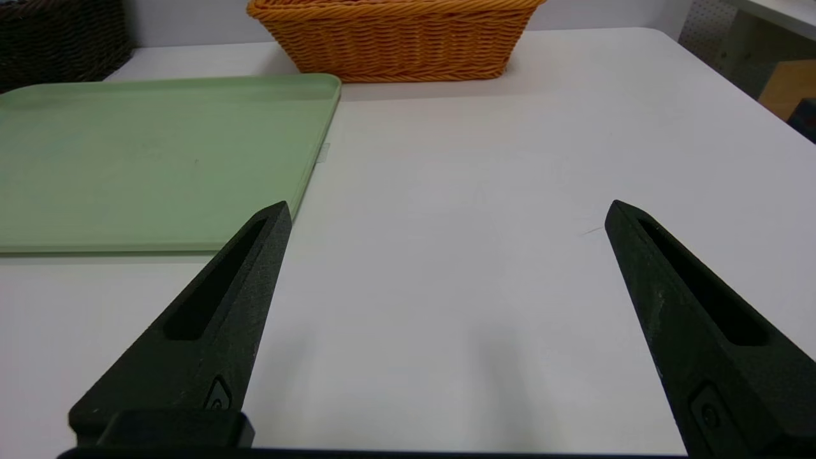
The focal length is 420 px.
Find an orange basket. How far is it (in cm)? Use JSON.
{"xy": [364, 40], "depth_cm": 40.8}
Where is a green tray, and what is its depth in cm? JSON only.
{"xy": [145, 163], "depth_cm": 35.3}
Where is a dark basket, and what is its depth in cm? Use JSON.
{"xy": [66, 43], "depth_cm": 44.8}
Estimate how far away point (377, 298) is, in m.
0.23
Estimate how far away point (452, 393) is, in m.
0.19
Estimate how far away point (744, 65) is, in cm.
77.2
